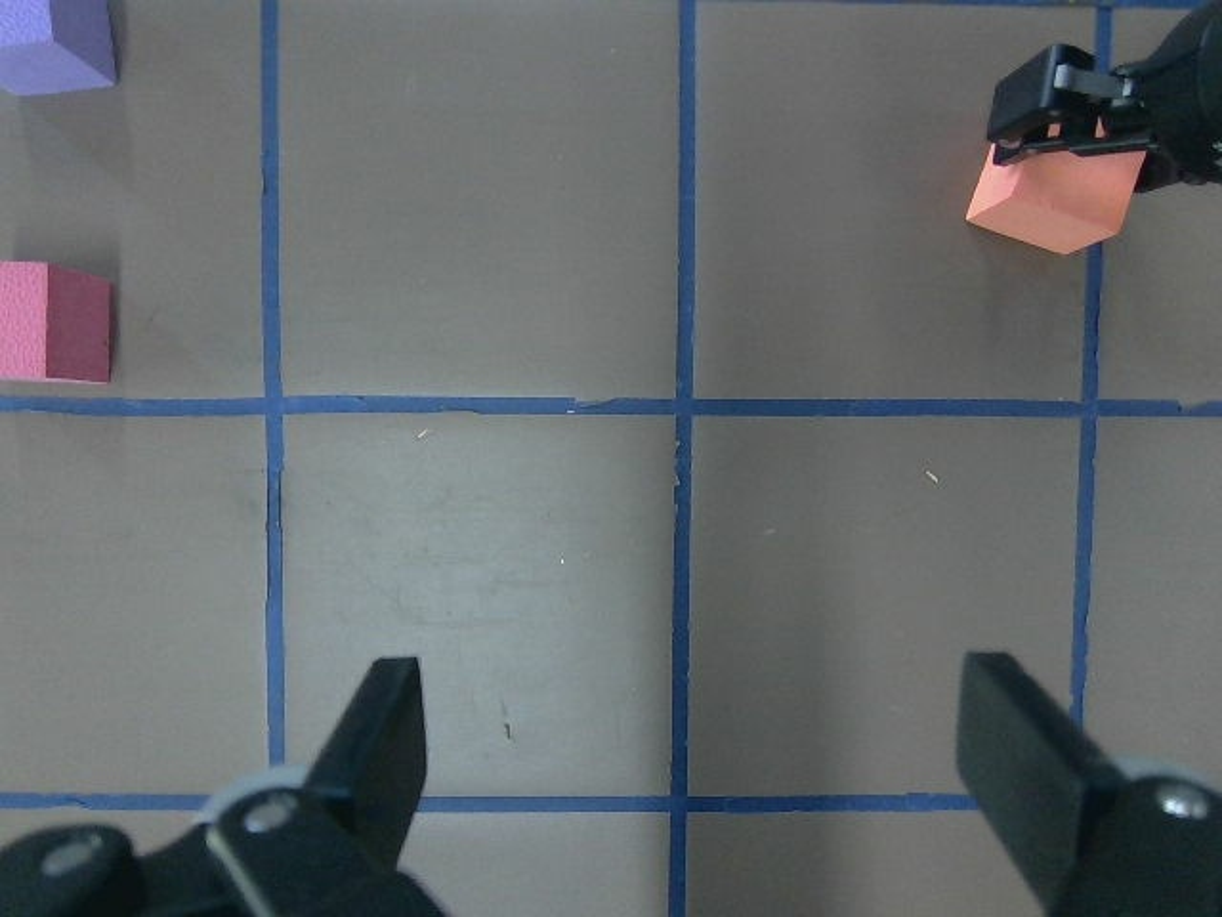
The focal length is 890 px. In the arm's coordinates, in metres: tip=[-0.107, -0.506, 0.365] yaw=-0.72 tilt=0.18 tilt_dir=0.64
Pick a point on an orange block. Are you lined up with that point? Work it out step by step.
Orange block: pixel (1058, 201)
Spot straight below the gripper: (638, 500)
Offset right in the image ≈ 0.218 m
Offset up in the image ≈ 0.158 m
Image right, in the arm's axes = (cos(yaw), sin(yaw)) = (cos(-0.72), sin(-0.72)) = (0.752, -0.659)
Image up, in the arm's axes = (-sin(yaw), cos(yaw)) = (0.659, 0.752)
Move = offset right * image right + offset up * image up = 0.218 * (0.752, -0.659) + 0.158 * (0.659, 0.752) = (0.268, -0.025) m
Target = tip + move = (-0.107, -0.506) + (0.268, -0.025) = (0.161, -0.531) m
Distance to move = sqrt(0.268^2 + (-0.025)^2) = 0.269 m
Lined up (within 0.02 m)? 0.269 >= 0.02, so no
